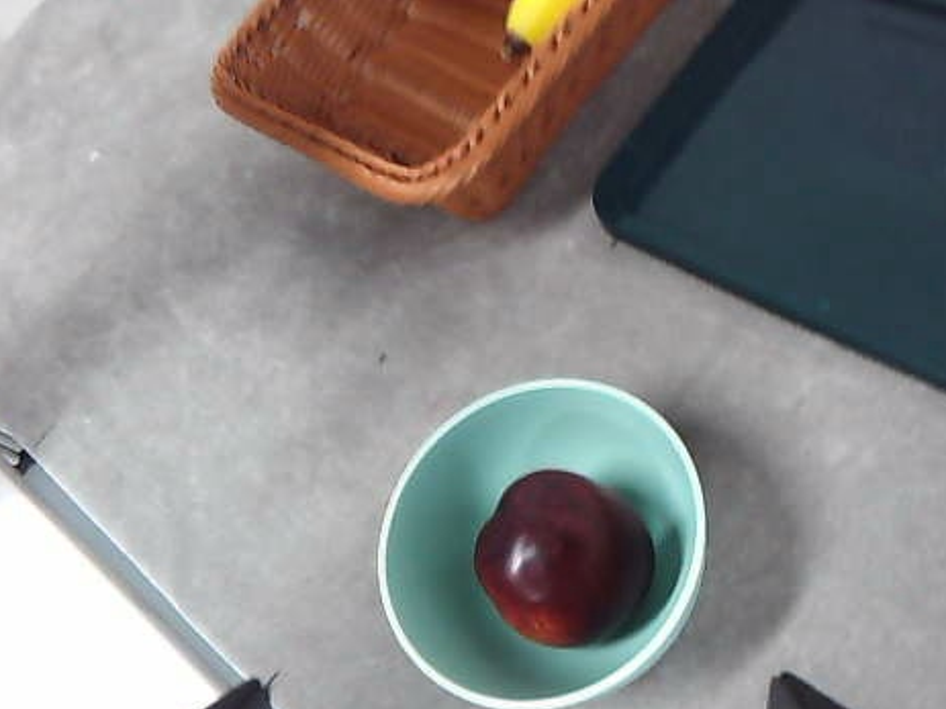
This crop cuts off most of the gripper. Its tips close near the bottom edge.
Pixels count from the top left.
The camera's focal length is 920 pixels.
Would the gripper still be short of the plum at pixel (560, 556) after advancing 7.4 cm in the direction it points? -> Yes
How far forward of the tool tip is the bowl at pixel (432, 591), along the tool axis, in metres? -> 0.205 m forward.
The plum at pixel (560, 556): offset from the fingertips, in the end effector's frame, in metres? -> Using the gripper's own axes, the move from the fingertips to the plum at pixel (560, 556) is 0.013 m right, 0.061 m down and 0.172 m forward.
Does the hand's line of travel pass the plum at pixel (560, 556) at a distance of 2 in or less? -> No
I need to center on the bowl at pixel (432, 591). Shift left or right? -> Left!
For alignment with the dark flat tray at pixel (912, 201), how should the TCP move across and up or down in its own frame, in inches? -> Move the gripper 6.1 in right and 1.8 in up.
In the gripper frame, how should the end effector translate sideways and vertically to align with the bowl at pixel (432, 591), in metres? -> To center the bowl at pixel (432, 591) on the tool axis, the gripper moves 0.033 m left and 0.091 m down.
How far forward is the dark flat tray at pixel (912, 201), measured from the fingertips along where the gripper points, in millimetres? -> It's 278 mm.
